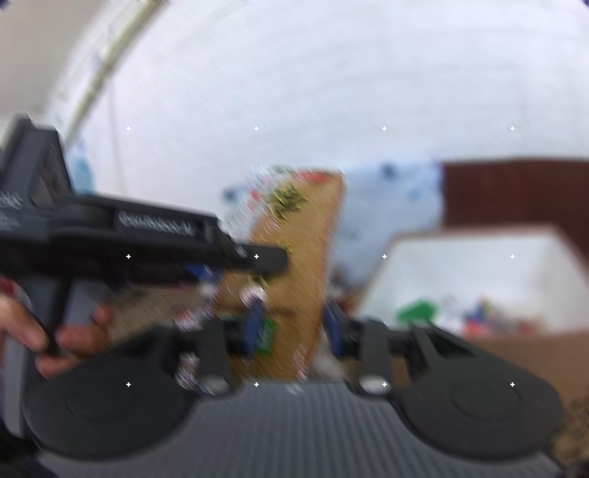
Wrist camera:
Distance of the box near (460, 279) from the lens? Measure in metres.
0.427 m
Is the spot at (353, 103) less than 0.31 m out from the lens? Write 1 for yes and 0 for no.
0
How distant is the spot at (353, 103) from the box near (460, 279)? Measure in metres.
0.379 m
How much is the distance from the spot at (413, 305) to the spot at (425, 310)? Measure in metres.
0.027 m
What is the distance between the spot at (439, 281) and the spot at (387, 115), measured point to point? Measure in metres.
0.315 m
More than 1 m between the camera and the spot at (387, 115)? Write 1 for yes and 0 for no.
0
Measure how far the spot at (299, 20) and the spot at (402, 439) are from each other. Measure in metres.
0.627 m
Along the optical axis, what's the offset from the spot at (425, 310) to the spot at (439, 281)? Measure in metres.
0.063 m
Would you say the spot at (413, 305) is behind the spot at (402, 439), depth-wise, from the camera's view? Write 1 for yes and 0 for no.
1
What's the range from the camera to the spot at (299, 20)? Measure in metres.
0.429 m
